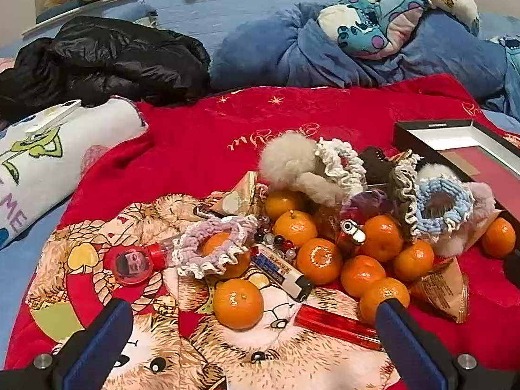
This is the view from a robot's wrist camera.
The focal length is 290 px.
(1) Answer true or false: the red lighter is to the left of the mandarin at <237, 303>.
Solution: False.
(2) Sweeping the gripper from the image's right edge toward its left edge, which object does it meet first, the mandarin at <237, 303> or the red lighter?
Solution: The red lighter.
